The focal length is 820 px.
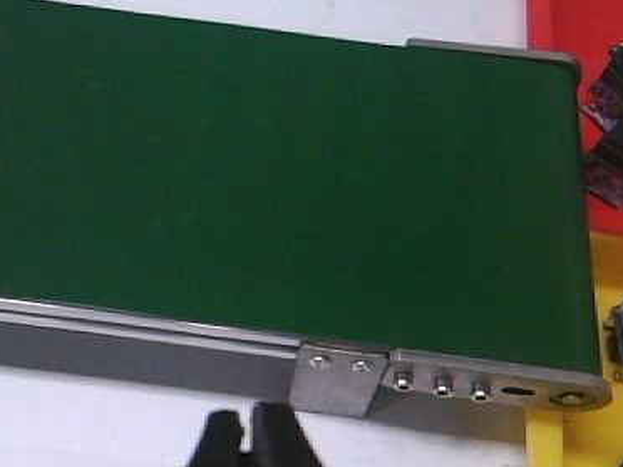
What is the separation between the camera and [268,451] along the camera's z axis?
0.320ft

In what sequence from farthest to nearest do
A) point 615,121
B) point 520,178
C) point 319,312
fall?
point 615,121, point 520,178, point 319,312

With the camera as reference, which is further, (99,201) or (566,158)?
(566,158)

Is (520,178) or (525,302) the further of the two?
(520,178)

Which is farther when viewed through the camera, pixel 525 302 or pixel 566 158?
pixel 566 158

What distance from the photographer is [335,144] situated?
350 millimetres

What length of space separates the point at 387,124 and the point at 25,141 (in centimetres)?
15.2

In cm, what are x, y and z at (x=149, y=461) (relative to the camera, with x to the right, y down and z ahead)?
(-6.8, 9.6, 34.4)

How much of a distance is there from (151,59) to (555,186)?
0.180m

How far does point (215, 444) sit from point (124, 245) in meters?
0.225

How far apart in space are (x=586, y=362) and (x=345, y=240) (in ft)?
0.322

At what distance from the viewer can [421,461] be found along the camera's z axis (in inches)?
14.00

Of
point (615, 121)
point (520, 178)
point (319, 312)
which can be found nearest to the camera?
point (319, 312)

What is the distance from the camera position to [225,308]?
306 millimetres

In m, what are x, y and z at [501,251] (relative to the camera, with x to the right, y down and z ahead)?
(0.074, 0.007, 0.330)

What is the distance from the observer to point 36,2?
372 mm

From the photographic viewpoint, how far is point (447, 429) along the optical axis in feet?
1.193

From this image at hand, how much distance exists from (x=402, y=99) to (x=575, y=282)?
0.347 feet

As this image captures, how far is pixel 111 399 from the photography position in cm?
35.6

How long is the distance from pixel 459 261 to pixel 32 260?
0.164m

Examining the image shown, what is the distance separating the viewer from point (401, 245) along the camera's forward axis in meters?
0.327

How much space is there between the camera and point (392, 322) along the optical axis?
31.0cm

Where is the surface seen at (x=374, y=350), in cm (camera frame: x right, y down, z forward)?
(2.3, 4.3, 30.4)
